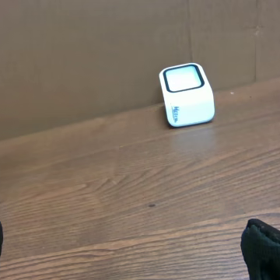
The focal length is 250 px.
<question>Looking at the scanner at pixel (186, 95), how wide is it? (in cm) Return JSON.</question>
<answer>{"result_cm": 9.0}</answer>
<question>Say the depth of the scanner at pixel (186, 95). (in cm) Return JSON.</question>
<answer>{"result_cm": 47.0}</answer>
